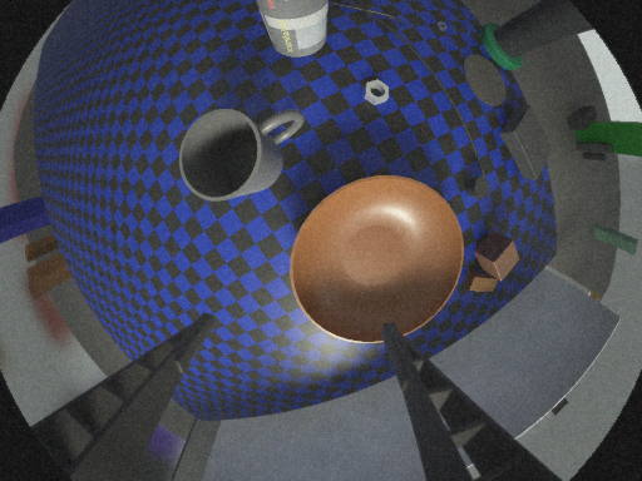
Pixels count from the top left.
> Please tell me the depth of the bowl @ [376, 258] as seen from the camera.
0.256 m
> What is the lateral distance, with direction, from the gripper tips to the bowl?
0.080 m to the right
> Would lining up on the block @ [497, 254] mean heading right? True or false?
true
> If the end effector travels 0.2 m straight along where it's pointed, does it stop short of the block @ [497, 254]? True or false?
false
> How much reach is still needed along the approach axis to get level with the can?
0.091 m
